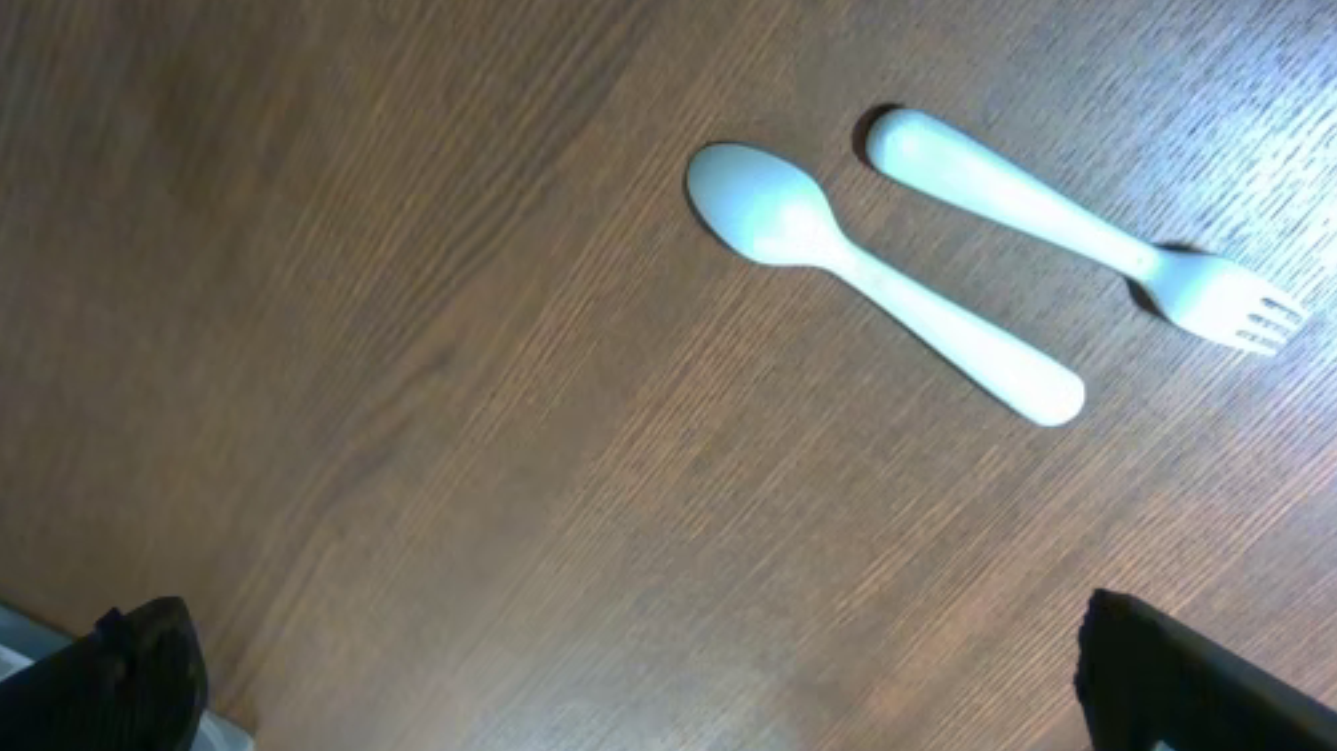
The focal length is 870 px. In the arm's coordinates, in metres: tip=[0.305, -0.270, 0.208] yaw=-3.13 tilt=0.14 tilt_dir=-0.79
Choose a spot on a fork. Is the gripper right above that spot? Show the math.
Fork: at (1221, 302)
Going straight down, the gripper lands at: (683, 230)
Offset right in the picture ≈ 0.175 m
Offset up in the picture ≈ -0.017 m
Picture right, in the arm's axes = (cos(yaw), sin(yaw)) = (cos(-3.13), sin(-3.13)) = (-1.000, -0.012)
Picture up, in the arm's axes = (-sin(yaw), cos(yaw)) = (0.012, -1.000)
Move = offset right × picture right + offset up × picture up = 0.175 × (-1.000, -0.012) + (-0.017) × (0.012, -1.000) = (-0.175, 0.015) m
Target = tip + move = (0.305, -0.270) + (-0.175, 0.015) = (0.130, -0.255) m
Distance to move = √((-0.175)² + 0.015²) = 0.176 m
Lined up (within 0.02 m)? 0.176 ≥ 0.02, so no
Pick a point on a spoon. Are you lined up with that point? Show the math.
Spoon: at (760, 198)
Going straight down, the gripper lands at: (683, 230)
Offset right in the picture ≈ 0.025 m
Offset up in the picture ≈ 0.013 m
Picture right, in the arm's axes = (cos(yaw), sin(yaw)) = (cos(-3.13), sin(-3.13)) = (-1.000, -0.012)
Picture up, in the arm's axes = (-sin(yaw), cos(yaw)) = (0.012, -1.000)
Move = offset right × picture right + offset up × picture up = 0.025 × (-1.000, -0.012) + 0.013 × (0.012, -1.000) = (-0.025, -0.013) m
Target = tip + move = (0.305, -0.270) + (-0.025, -0.013) = (0.280, -0.283) m
Distance to move = √((-0.025)² + (-0.013)²) = 0.028 m
Lined up (within 0.02 m)? 0.028 ≥ 0.02, so no
